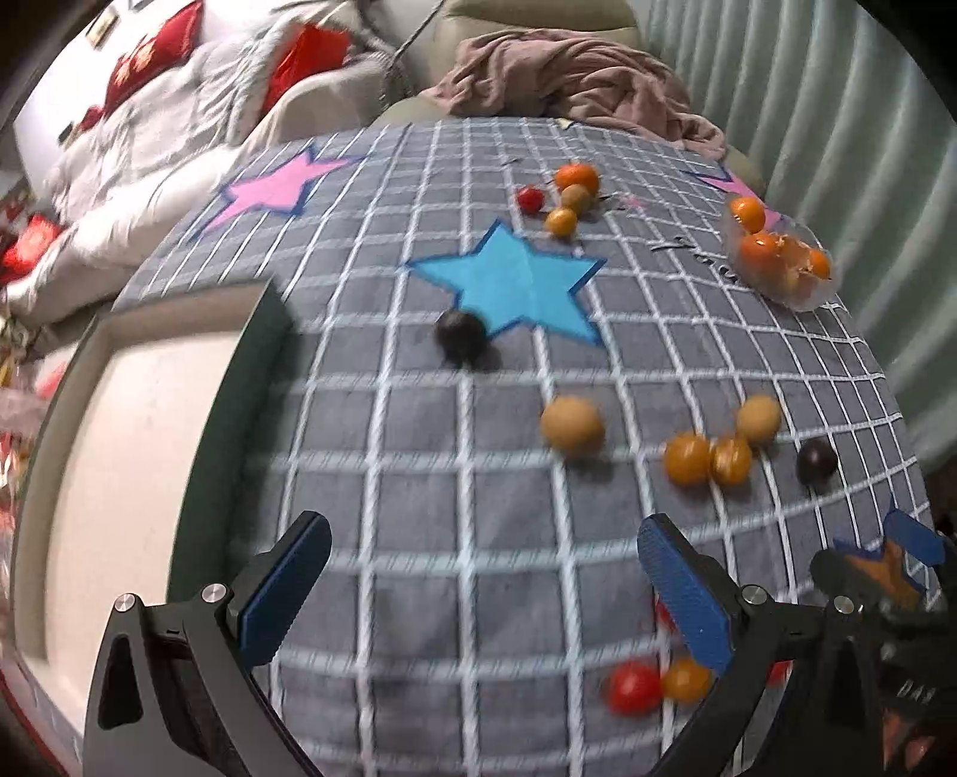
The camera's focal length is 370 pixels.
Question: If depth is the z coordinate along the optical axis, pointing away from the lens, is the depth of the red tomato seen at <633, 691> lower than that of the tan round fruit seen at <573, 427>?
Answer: yes

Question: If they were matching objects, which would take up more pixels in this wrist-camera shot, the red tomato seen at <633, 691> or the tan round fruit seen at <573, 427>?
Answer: the red tomato

